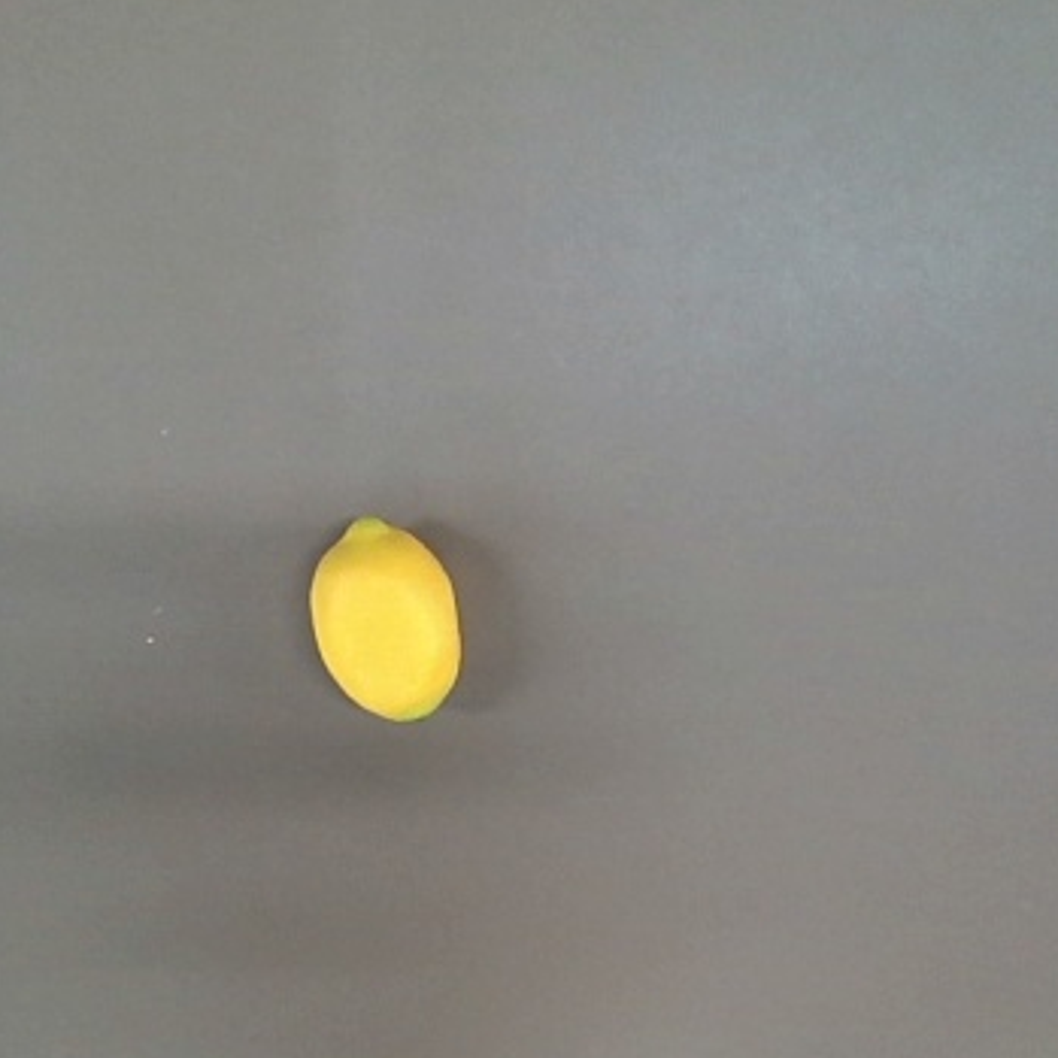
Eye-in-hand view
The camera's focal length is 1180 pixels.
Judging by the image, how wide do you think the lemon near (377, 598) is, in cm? ~6.1 cm
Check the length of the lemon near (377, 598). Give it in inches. ~3.5 in
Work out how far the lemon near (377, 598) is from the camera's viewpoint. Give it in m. ~0.495 m
